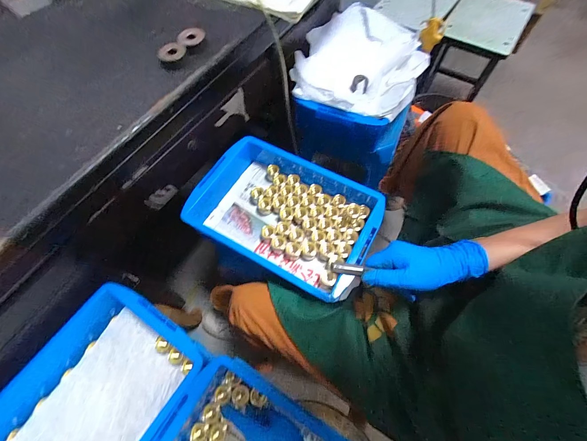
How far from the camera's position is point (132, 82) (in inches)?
15.49

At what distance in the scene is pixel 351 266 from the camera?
35.2cm

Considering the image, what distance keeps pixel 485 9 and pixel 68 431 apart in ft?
5.35

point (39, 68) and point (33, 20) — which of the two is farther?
point (33, 20)

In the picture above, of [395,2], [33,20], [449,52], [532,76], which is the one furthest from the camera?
[532,76]

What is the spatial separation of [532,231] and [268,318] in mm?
405

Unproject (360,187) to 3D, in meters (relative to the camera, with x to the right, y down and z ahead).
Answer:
(0.135, -0.066, 0.550)

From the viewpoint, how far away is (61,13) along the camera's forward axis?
47.3cm

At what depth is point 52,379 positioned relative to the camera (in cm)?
49.4

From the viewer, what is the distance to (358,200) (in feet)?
1.98

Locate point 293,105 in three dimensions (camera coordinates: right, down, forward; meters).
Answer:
(0.001, -0.274, 0.648)

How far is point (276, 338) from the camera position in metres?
0.47

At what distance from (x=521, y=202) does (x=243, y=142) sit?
532 millimetres

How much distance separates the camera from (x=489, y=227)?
1.535ft

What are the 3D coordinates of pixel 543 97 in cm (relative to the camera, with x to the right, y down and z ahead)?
(133.5, -65.5, 144.9)

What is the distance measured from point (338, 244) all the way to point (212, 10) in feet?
1.56

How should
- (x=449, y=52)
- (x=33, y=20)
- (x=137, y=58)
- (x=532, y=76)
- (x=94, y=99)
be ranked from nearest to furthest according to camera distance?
(x=94, y=99)
(x=137, y=58)
(x=33, y=20)
(x=449, y=52)
(x=532, y=76)

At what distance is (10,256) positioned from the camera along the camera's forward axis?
0.985ft

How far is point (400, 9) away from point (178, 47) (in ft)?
3.13

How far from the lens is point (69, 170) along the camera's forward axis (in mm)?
329

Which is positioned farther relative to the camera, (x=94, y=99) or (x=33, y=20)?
(x=33, y=20)

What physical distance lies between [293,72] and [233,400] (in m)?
0.70

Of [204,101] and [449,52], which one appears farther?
[449,52]
